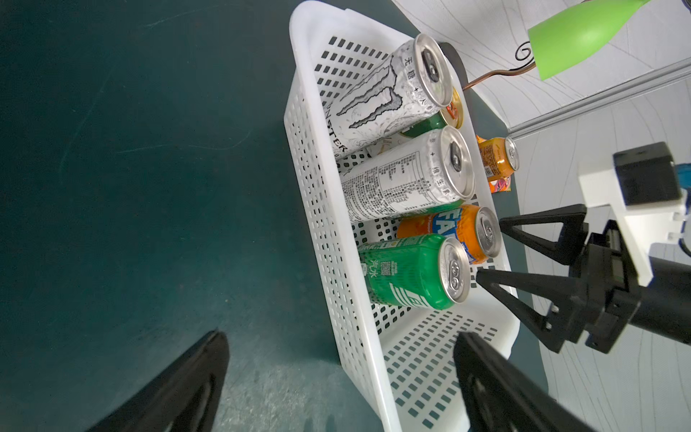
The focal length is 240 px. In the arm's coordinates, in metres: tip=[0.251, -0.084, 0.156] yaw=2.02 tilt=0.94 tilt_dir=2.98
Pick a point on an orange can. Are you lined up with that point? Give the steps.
Orange can: pixel (497, 149)
Going straight down, the gripper lands at: (237, 309)
Gap right in the picture: about 0.338 m
Gap up in the picture: about 0.203 m
Picture right, in the arm's axes = (cos(yaw), sin(yaw)) = (cos(2.02), sin(2.02)) = (-0.434, 0.901)
Picture up, in the arm's axes = (-sin(yaw), cos(yaw)) = (-0.901, -0.434)
Move = gap right * picture right + gap up * picture up = 0.338 * (-0.434, 0.901) + 0.203 * (-0.901, -0.434) = (-0.330, 0.216) m
New position = tip + move = (0.251, -0.084) + (-0.330, 0.216) = (-0.079, 0.132) m
Distance to move = sqrt((-0.330)^2 + 0.216^2) = 0.394 m
Lined up (within 0.02 m)? 0.394 >= 0.02, so no
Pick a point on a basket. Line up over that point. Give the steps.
Basket: pixel (394, 342)
Going straight down, the gripper lands at: (237, 309)
Gap right in the picture: about 0.182 m
Gap up in the picture: about -0.048 m
Picture right, in the arm's axes = (cos(yaw), sin(yaw)) = (cos(2.02), sin(2.02)) = (-0.434, 0.901)
Picture up, in the arm's axes = (-sin(yaw), cos(yaw)) = (-0.901, -0.434)
Move = gap right * picture right + gap up * picture up = 0.182 * (-0.434, 0.901) + (-0.048) * (-0.901, -0.434) = (-0.036, 0.185) m
New position = tip + move = (0.251, -0.084) + (-0.036, 0.185) = (0.215, 0.101) m
Distance to move = sqrt((-0.036)^2 + 0.185^2) = 0.188 m
Lined up to begin with (within 0.02 m)? 0.188 >= 0.02, so no
